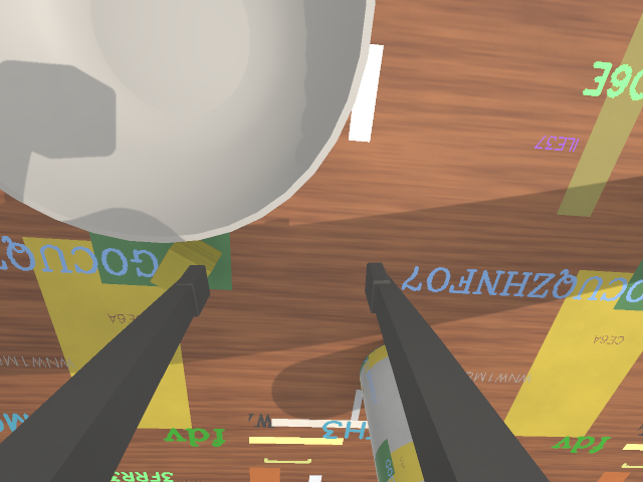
In the end effector frame, what up/down move lines me up with the bowl at (173, 107)? In m, please. Answer: Up: 0.063 m.
Distance between end-effector fingertips and the block at (183, 259)? In m, please. Answer: Approx. 0.078 m.
Is pixel (569, 241) positioned to the left or right of the gripper in this frame? Answer: Right.
From the end effector's own viewpoint, up or down to point at pixel (328, 303)? Answer: Down.
